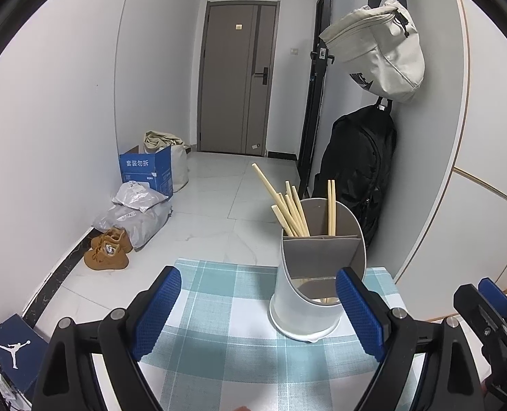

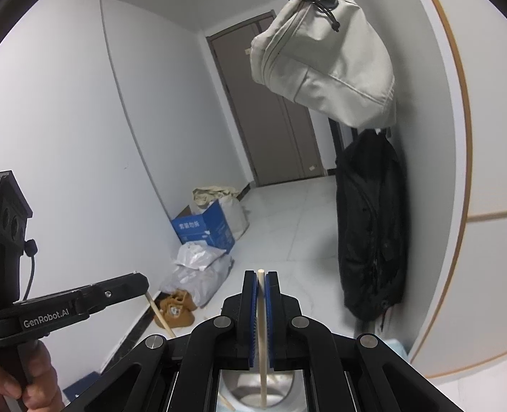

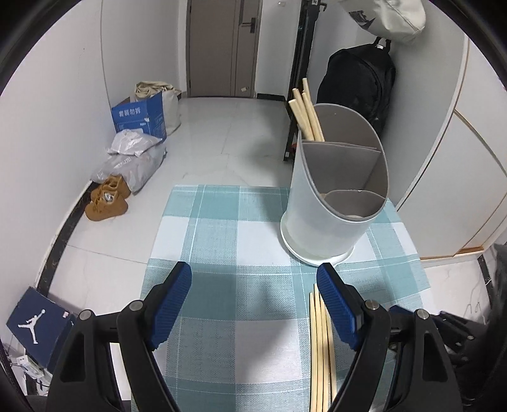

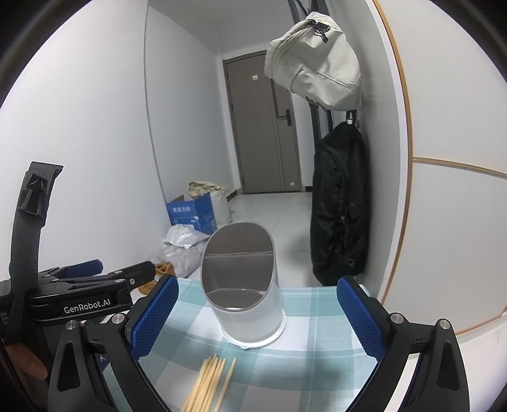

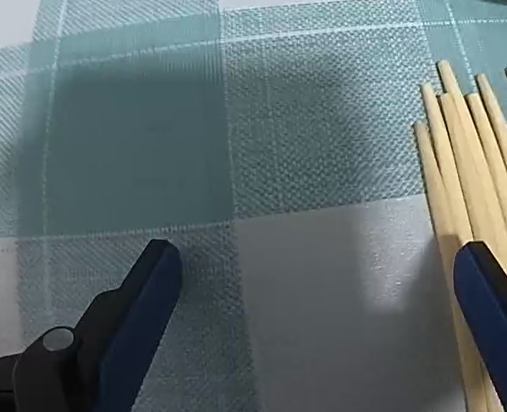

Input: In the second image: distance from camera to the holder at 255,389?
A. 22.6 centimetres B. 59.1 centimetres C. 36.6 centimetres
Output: A
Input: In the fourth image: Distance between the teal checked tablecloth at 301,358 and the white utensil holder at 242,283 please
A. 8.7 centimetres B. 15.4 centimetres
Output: B
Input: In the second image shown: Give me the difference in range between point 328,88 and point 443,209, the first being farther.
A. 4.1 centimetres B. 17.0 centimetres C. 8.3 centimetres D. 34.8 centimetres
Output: C
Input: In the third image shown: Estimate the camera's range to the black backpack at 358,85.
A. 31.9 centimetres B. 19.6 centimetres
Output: A
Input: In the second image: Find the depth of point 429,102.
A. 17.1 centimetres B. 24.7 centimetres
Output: A
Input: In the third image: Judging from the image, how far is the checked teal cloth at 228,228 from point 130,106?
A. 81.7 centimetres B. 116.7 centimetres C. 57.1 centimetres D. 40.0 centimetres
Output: B
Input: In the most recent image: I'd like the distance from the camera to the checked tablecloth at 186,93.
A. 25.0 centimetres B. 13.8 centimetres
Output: B
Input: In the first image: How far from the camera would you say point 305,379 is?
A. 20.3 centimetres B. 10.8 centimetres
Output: A
